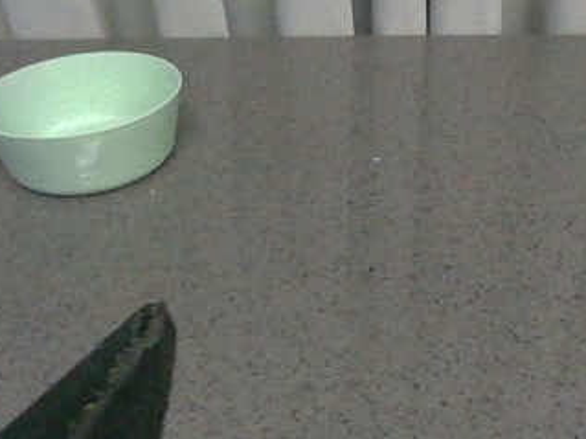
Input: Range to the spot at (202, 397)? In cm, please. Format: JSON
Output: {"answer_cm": 30.0}
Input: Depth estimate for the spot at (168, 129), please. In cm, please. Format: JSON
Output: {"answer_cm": 43.5}
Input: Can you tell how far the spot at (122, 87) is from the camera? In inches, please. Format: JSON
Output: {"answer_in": 19.6}
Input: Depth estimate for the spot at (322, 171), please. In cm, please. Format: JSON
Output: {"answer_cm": 43.7}
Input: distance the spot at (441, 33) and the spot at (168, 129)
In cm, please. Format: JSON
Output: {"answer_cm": 29.6}
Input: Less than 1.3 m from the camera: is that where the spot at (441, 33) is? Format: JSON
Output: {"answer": true}
